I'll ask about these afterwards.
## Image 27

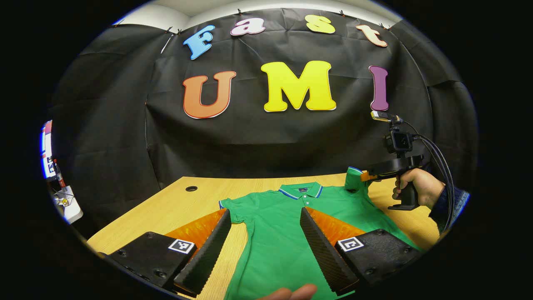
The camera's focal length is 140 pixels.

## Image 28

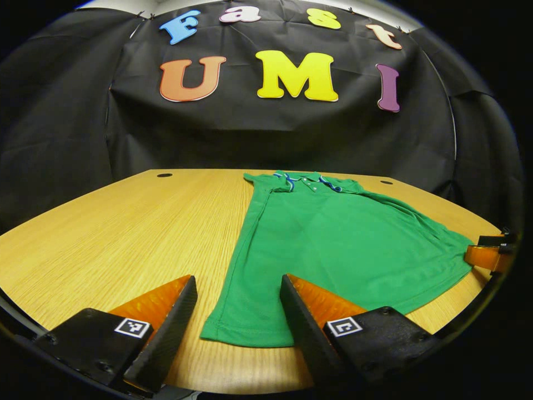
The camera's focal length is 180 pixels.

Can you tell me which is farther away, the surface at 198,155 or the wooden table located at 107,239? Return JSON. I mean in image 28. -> {"result": "surface at 198,155"}
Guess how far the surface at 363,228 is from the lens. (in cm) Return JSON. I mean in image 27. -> {"result_cm": 20.0}
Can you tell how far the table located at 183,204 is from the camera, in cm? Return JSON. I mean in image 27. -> {"result_cm": 36.8}
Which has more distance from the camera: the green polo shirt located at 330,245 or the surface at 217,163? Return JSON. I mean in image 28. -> {"result": "surface at 217,163"}
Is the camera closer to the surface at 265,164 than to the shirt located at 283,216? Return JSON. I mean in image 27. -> {"result": false}
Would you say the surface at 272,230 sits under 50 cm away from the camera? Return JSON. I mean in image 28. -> {"result": true}
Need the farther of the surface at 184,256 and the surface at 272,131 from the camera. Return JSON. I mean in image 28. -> {"result": "surface at 272,131"}
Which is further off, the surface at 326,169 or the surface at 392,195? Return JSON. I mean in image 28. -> {"result": "surface at 326,169"}
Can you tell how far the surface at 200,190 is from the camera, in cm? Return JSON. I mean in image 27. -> {"result_cm": 47.7}
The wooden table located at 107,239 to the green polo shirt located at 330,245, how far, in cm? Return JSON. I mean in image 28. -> {"result_cm": 29.9}
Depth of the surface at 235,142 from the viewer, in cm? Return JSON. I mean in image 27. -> {"result_cm": 59.2}
